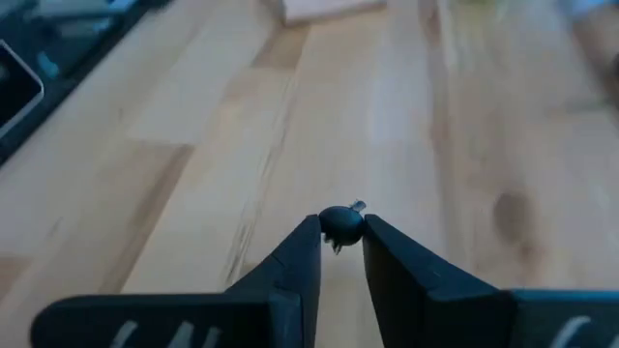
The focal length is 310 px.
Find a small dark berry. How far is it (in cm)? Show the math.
Position in the image: (339, 224)
Opposite edges: (341, 206), (349, 245)
Apparent size = sqrt((349 - 341)**2 + (245 - 206)**2) = 40 px
Real size ~ 1.3 cm
Distance = focal length * real size / apparent size = 310 * 1.3 / 40 = 10.1 cm
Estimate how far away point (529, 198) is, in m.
0.14
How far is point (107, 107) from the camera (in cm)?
18.4
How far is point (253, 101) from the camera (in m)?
0.18
